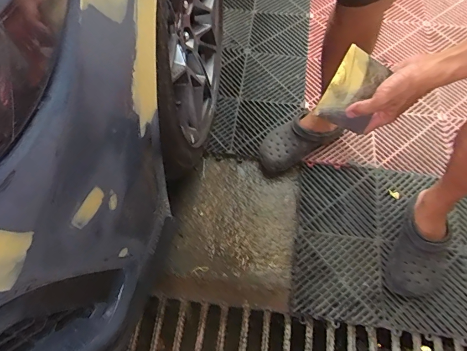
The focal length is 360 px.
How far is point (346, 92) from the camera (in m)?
0.57
